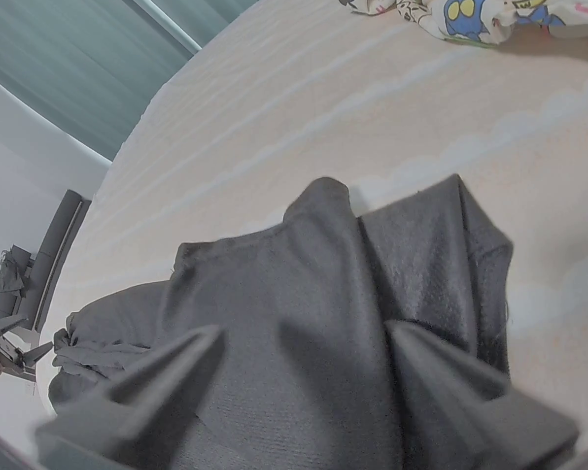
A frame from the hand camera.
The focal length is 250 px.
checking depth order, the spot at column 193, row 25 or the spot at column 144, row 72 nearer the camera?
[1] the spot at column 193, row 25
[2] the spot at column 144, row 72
[1]
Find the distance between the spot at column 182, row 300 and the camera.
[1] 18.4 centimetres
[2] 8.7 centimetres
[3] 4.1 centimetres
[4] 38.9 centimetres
[1]
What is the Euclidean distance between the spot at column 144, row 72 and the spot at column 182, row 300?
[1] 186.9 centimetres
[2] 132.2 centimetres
[1]
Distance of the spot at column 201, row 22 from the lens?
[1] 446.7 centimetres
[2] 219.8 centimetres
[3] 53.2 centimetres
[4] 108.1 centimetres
[4]
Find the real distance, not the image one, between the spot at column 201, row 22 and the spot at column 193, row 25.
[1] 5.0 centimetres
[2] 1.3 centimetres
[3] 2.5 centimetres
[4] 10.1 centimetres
[1]
